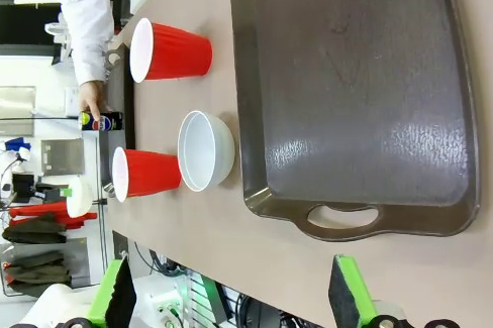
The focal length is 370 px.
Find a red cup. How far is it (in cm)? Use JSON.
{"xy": [164, 51], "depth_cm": 49.6}
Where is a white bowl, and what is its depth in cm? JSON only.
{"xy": [195, 150], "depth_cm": 55.8}
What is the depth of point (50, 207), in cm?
374.8
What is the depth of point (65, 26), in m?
2.734
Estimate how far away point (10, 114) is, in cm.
362.8
